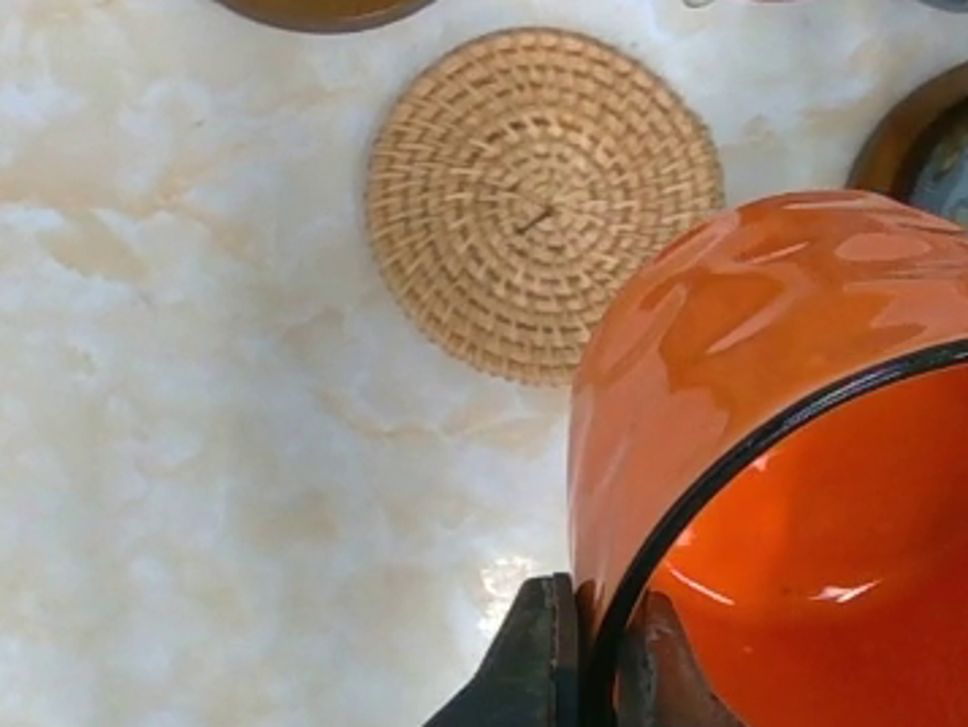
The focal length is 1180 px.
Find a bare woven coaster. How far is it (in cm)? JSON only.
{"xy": [543, 177], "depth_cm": 32.7}
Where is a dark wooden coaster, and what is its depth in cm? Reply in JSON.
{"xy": [321, 6], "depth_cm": 31.0}
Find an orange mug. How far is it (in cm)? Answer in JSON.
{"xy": [966, 508], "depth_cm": 19.6}
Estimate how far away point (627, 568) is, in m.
0.121
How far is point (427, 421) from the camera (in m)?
0.334
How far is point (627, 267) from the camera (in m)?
0.333
